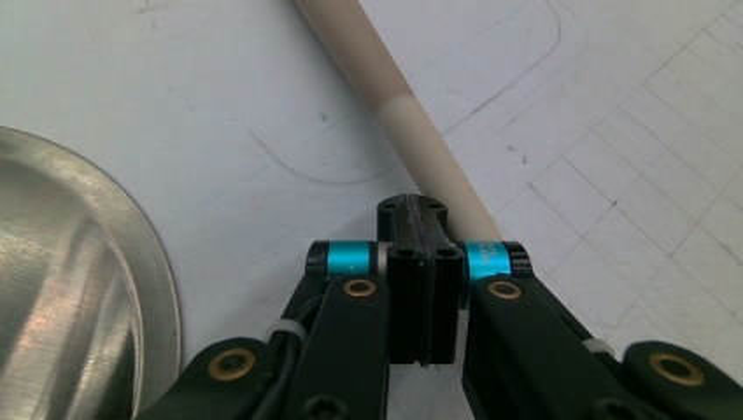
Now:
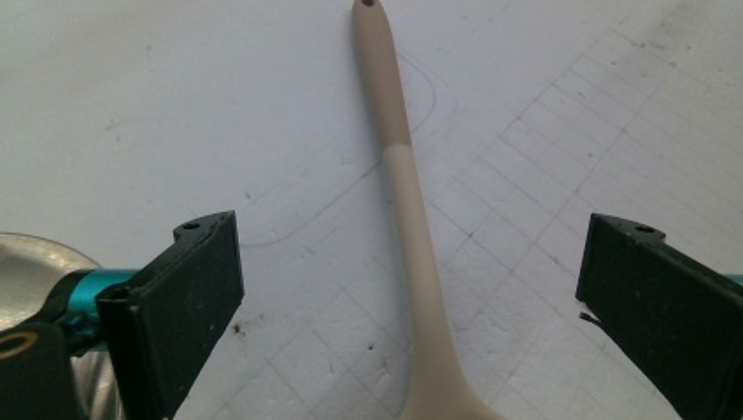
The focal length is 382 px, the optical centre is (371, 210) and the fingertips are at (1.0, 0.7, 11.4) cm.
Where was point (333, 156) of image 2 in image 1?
[435, 82]
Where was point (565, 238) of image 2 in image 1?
[736, 222]
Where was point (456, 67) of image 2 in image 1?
out of view
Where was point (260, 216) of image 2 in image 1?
[340, 145]
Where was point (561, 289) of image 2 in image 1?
[739, 288]
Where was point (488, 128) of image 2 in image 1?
[628, 73]
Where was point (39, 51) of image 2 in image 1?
out of view
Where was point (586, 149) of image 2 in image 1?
out of view
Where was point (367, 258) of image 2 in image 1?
[483, 216]
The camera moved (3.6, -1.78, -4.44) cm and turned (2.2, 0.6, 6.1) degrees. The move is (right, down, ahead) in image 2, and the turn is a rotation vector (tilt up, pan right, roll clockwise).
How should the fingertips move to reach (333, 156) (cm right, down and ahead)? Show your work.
Same point in image 1: (435, 82)
Lens distortion: small
With the camera's turn undone = (435, 82) rotated by (-2.2, -0.6, -6.1) degrees = (417, 93)
Parallax in x = 417 - 333 = 84 px
Pixels from centre = 417 - 371 = 46 px
Depth = (focal length * move right - pixels from centre * move ahead) / parallax = (382 * 3.6 - 46 * (-4.44)) / 84 = (1375.2 - (-204.24)) / 84 = 1579.44 / 84 = 18.8 cm
Right of the camera = (x - centre x) * depth / focal length = (333 - 371) * 18.8 / 382 = -1.9 cm
Down from the camera = (y - centre y) * depth / focal length = (156 - 210) * 18.8 / 382 = -2.7 cm
Offset = (right, down, depth) - fingertips = (-1.9, -2.7, 18.8) - (1.0, 0.7, 11.4) = (-2.9, -3.4, 7.4) cm
Would the fingertips close on that exact spot? no
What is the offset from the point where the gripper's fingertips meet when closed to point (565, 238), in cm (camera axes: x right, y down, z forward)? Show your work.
Same point in image 1: (736, 222)
Lens distortion: small
With the camera's turn undone = (736, 222) rotated by (-2.2, -0.6, -6.1) degrees = (728, 198)
Parallax in x = 728 - 565 = 163 px
Pixels from centre = 728 - 371 = 357 px
Depth = (focal length * move right - pixels from centre * move ahead) / parallax = (382 * 3.6 - 357 * (-4.44)) / 163 = (1375.2 - (-1585.08)) / 163 = 2960.28 / 163 = 18.2 cm
Right of the camera = (x - centre x) * depth / focal length = (565 - 371) * 18.2 / 382 = 9.2 cm
Down from the camera = (y - centre y) * depth / focal length = (238 - 210) * 18.2 / 382 = 1.3 cm
Offset = (right, down, depth) - fingertips = (9.2, 1.3, 18.2) - (1.0, 0.7, 11.4) = (8.2, 0.6, 6.8) cm
Would the fingertips close on that exact spot? no
